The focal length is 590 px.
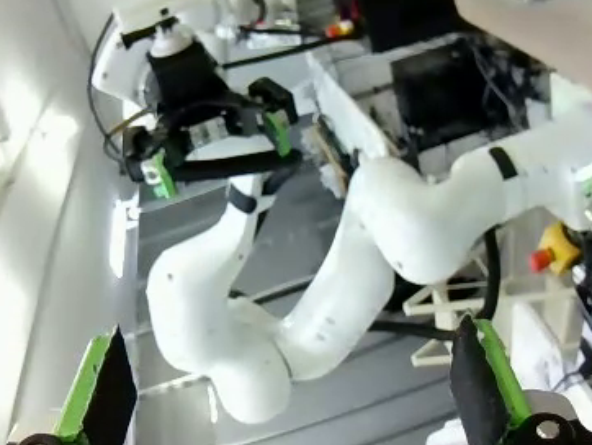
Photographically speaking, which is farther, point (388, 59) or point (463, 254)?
point (388, 59)

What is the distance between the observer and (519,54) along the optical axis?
2435 mm

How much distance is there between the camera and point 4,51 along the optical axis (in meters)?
3.50

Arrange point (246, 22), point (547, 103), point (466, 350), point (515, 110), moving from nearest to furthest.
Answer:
point (466, 350), point (246, 22), point (547, 103), point (515, 110)

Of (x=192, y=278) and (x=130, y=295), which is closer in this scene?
(x=192, y=278)

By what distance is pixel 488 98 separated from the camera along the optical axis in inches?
112.27

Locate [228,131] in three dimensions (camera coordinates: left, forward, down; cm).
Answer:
(5.7, 50.6, -7.7)

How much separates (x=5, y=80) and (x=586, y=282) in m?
3.48

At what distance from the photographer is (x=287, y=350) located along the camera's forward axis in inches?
34.33

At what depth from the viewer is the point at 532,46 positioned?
0.70 meters

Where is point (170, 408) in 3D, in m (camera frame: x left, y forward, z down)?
(0.819, 3.855, 1.257)

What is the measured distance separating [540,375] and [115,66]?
0.98 m

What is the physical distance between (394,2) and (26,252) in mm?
2324

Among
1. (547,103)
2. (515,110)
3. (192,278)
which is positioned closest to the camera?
(192,278)

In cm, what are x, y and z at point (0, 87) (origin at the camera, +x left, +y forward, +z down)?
(179.5, 329.6, -81.3)

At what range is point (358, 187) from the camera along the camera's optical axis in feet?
2.77

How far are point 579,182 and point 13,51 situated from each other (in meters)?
3.83

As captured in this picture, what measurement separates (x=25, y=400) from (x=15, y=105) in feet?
6.29

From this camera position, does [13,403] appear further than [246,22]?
Yes

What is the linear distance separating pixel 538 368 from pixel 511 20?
2.277 ft

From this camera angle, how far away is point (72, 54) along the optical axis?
5.13 m

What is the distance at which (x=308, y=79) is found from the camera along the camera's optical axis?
9.623 feet

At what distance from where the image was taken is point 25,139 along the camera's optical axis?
11.397 feet
